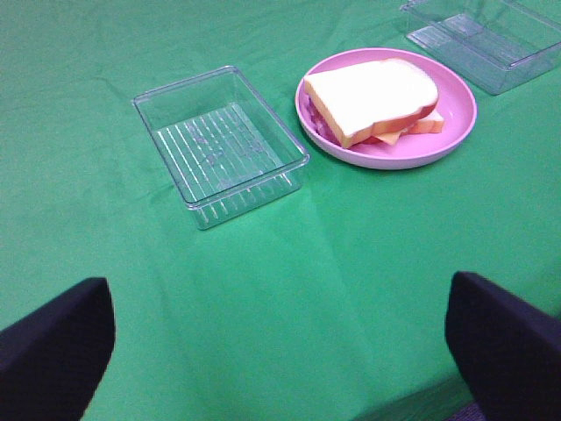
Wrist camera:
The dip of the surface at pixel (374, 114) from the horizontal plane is 9 degrees.
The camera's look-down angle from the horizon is 52 degrees.
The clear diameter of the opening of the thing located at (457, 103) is 0.194 m.
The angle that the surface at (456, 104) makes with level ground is 43 degrees.
